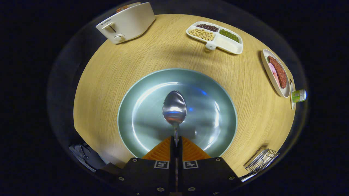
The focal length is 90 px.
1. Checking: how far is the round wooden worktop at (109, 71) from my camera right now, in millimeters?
Roughly 182 mm
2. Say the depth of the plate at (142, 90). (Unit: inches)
Roughly 5.8 in
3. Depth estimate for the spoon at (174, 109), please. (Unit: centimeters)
Roughly 14.3 cm
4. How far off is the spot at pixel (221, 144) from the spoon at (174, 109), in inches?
Roughly 4.7 in
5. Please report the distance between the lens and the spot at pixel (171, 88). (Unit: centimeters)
Roughly 15.6 cm
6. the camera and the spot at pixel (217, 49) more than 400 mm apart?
No
